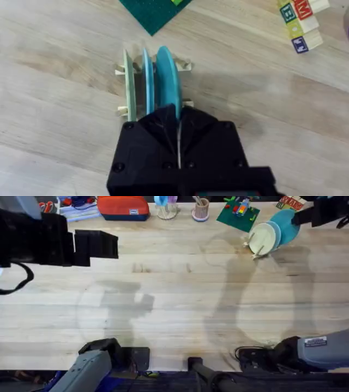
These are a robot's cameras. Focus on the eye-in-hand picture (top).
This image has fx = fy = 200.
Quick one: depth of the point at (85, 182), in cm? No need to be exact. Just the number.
34

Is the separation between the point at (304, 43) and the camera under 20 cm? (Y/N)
N

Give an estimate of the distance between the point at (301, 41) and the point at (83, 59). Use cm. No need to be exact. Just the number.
37

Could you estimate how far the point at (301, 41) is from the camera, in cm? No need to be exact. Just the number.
34

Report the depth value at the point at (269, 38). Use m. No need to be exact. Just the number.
0.36

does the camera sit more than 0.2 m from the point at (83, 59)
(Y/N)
Y

